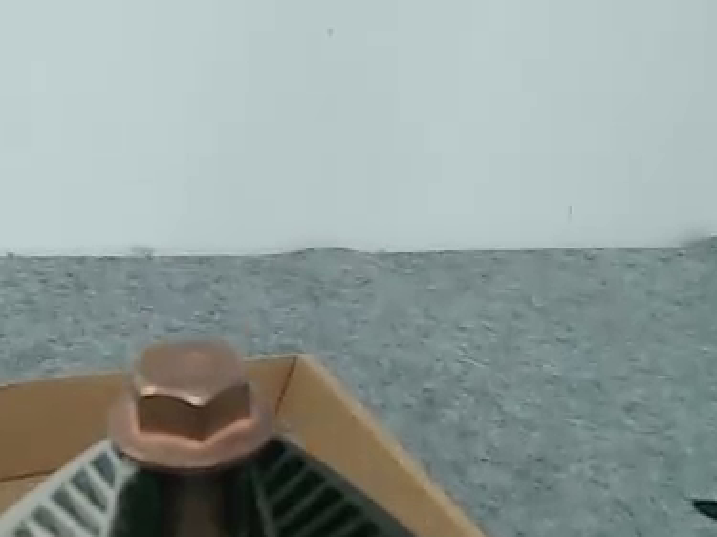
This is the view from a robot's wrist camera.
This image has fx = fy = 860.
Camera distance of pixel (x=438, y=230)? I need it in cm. The camera is 54.3 centimetres from pixel (x=438, y=230).
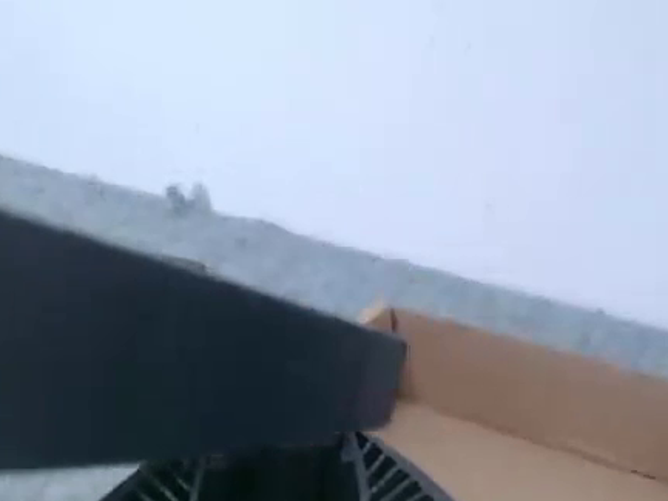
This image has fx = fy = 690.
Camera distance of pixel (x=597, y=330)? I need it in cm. The camera is 38.0 centimetres from pixel (x=597, y=330).
